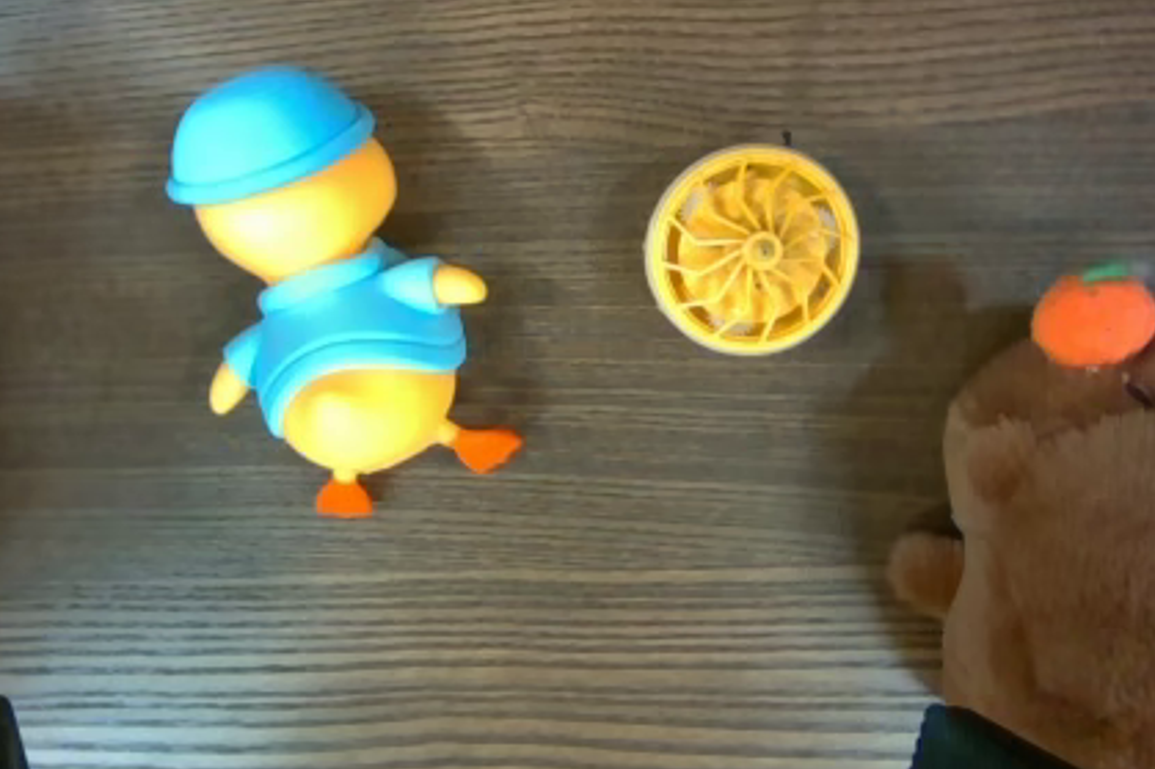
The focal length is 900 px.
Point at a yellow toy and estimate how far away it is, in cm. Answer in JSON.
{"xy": [351, 354], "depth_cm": 21.2}
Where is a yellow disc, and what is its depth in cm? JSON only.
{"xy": [753, 241], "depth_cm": 21.9}
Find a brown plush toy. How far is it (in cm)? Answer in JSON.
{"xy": [1139, 585], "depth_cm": 17.6}
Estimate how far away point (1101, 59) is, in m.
0.228
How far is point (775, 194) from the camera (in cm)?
21.8
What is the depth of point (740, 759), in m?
0.267
